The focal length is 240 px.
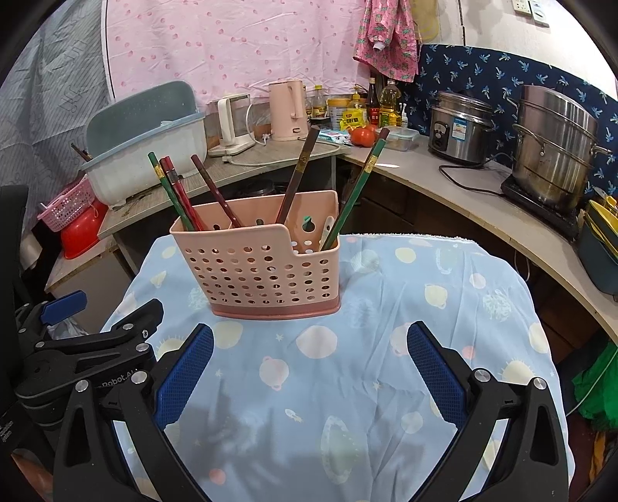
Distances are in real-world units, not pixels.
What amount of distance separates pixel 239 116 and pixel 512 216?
90.8cm

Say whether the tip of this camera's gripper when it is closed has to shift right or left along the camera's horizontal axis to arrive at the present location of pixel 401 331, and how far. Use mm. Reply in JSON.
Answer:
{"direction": "right", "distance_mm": 113}

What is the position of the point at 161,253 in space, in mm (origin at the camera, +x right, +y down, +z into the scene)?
(-312, -14, 431)

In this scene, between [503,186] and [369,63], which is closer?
[503,186]

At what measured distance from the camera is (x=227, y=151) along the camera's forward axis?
28.74 inches

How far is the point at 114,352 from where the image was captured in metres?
0.079

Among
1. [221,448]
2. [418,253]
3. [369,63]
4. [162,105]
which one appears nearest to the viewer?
[221,448]

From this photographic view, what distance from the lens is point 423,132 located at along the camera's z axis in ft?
3.482

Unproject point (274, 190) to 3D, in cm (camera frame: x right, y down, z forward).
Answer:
(-12.8, -24.8, 82.1)

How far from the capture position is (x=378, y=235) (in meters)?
0.427

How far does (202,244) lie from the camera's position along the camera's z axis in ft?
0.770

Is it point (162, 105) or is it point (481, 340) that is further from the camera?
point (162, 105)

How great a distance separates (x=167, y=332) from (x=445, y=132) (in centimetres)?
94.4

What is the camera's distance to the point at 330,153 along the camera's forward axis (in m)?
0.704

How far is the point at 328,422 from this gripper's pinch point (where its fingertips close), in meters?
0.152

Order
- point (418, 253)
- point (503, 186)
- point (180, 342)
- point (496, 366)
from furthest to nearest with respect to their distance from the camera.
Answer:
1. point (503, 186)
2. point (418, 253)
3. point (180, 342)
4. point (496, 366)

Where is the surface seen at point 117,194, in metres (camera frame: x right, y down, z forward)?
(-0.560, -0.191, 0.506)

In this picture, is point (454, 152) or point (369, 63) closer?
point (454, 152)

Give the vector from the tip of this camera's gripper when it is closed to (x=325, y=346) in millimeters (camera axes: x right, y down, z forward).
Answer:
(16, 67, 144)

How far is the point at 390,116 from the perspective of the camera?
35.27 inches

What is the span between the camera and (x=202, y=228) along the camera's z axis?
28.3 cm

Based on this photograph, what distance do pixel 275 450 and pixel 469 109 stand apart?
3.198ft

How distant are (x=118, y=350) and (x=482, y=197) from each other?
73.3cm

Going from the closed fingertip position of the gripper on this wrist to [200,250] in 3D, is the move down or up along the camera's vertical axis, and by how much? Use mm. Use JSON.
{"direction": "up", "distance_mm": 47}

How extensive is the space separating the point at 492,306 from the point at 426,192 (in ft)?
1.190

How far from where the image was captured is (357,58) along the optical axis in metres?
0.796

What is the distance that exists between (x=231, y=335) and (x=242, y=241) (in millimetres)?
138
